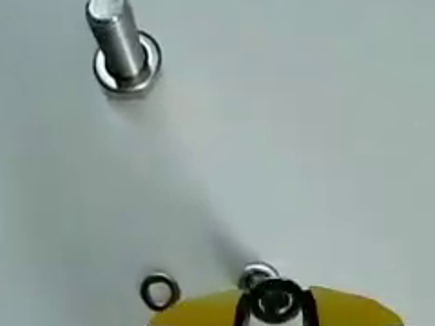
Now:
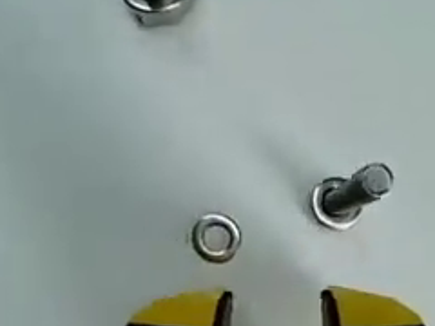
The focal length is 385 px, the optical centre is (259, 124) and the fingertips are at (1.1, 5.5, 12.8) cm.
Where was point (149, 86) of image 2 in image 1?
[113, 156]
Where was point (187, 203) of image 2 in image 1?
[138, 263]
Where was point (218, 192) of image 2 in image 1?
[164, 258]
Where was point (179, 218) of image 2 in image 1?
[132, 273]
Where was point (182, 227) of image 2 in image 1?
[134, 281]
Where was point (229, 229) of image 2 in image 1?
[172, 286]
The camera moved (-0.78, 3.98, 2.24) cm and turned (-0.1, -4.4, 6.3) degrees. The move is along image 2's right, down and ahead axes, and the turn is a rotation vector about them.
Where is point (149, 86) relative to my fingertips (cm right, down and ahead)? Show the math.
Same point in image 1: (113, 156)
Lens distortion: small
Without the rotation = (113, 156) rotated by (0.1, 4.4, -6.3) degrees = (150, 168)
Shift in y = 168 - 86 = 82 px
Pixels from centre = 168 - 124 = 44 px
Depth = (focal length * move down - pixels from centre * move ahead) / shift = (385 * 3.98 - 44 * 2.24) / 82 = (1532.3 - 98.56) / 82 = 1433.74 / 82 = 17.5 cm
Right of the camera: about -5.1 cm
Down from the camera: about -1.8 cm
Offset = (right, down, depth) - fingertips = (-5.1, -1.8, 17.5) - (1.1, 5.5, 12.8) = (-6.2, -7.3, 4.7) cm
Is that point where the fingertips would close? no
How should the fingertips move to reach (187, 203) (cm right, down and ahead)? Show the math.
Same point in image 1: (138, 263)
Lens distortion: too large to triangulate
Depth: about 14.9 cm
Right of the camera: about -2.9 cm
Down from the camera: about 3.2 cm
Offset = (right, down, depth) - fingertips = (-2.9, 3.2, 14.9) - (1.1, 5.5, 12.8) = (-4.0, -2.3, 2.1) cm
Is that point where the fingertips would close? no
